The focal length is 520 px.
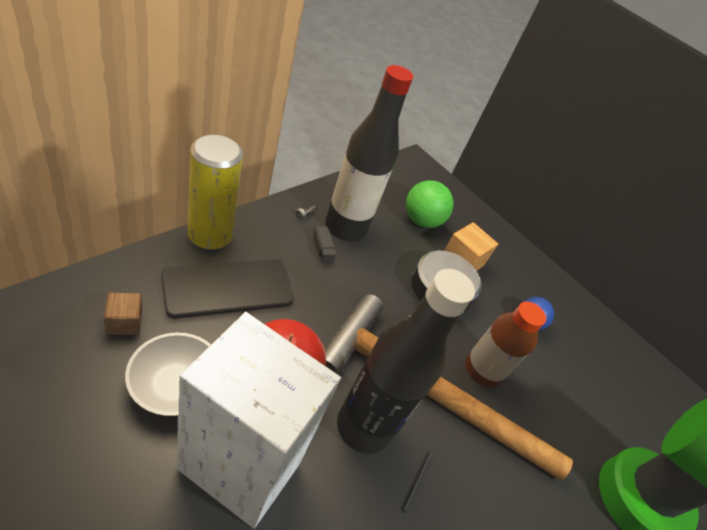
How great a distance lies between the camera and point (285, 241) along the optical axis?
66.9cm

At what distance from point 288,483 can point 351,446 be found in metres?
0.070

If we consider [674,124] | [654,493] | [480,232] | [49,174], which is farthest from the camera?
[49,174]

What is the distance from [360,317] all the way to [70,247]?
0.724 m

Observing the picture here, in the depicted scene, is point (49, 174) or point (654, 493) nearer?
point (654, 493)

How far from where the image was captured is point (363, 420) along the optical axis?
47.1cm

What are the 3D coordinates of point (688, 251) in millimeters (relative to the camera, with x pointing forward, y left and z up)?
(829, -532, 22)

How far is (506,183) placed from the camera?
1030 millimetres

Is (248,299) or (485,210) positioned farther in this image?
(485,210)

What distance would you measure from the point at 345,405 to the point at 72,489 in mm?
239

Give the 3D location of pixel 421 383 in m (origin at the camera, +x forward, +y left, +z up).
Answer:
(0.413, -0.054, -0.094)

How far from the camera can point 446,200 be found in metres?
0.715

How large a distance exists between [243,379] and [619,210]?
2.530 feet

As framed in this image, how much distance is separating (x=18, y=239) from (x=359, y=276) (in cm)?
66.9

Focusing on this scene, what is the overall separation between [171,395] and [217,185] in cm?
21.7

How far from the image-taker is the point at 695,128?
76.0 cm

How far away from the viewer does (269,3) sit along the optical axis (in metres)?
0.937

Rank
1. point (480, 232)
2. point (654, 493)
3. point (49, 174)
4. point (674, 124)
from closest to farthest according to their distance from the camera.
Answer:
1. point (654, 493)
2. point (480, 232)
3. point (674, 124)
4. point (49, 174)

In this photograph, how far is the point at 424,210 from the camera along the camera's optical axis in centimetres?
71.2

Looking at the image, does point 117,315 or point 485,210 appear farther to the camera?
point 485,210

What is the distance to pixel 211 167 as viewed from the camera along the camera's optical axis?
0.532 m

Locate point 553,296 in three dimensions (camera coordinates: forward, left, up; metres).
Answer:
(0.732, -0.281, -0.044)

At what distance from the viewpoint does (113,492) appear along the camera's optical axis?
17.10 inches
